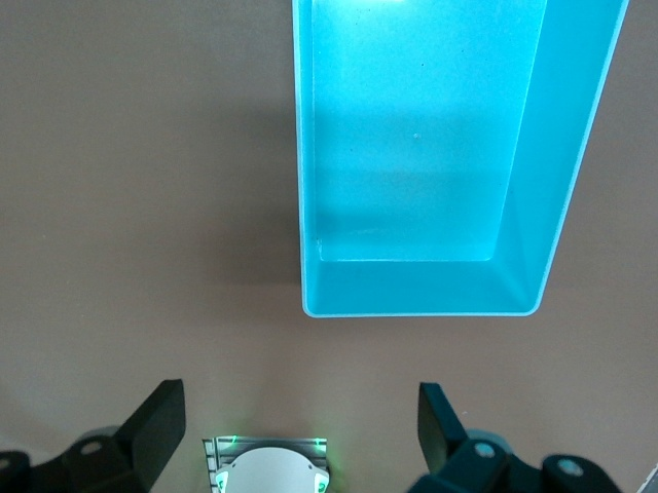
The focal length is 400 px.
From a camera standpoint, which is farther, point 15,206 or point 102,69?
point 15,206

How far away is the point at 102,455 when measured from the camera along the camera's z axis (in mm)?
103

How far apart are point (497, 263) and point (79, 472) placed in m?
0.454

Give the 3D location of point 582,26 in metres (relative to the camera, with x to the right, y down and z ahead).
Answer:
(0.205, -0.181, 0.322)

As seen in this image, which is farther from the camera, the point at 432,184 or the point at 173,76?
the point at 432,184

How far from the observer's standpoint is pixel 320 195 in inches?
17.59

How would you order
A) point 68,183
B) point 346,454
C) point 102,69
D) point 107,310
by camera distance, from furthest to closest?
point 346,454
point 107,310
point 68,183
point 102,69

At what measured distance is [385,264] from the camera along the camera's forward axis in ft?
1.574

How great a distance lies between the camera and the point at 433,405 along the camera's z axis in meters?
0.128

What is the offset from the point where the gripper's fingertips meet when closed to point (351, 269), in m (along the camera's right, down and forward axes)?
(0.034, -0.034, 0.307)

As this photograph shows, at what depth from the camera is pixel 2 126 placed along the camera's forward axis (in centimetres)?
40.7

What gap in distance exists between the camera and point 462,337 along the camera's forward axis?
1.767 feet

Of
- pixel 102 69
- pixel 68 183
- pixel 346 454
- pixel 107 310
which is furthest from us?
pixel 346 454

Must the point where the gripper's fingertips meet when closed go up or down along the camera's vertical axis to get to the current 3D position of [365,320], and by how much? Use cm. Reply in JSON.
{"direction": "down", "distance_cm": 3.6}

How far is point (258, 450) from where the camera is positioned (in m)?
0.625

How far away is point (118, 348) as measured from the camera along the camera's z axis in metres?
0.538

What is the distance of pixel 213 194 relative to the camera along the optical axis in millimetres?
444

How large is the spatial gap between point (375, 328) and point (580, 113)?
1.091ft

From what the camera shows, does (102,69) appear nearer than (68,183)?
Yes

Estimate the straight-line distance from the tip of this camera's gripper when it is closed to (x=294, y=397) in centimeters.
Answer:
45.1

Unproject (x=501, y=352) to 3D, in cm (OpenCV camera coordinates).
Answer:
(23.6, 14.6, 55.2)

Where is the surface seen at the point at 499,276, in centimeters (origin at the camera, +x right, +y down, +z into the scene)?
(19.2, 3.3, 45.4)

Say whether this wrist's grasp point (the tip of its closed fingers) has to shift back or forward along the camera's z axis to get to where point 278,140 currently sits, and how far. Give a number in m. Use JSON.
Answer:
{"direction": "forward", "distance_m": 0.255}

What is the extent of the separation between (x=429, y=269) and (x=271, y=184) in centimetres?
20.7

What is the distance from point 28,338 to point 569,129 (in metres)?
0.678

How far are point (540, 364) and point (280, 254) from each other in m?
0.400

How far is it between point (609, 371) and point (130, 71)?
0.719 metres
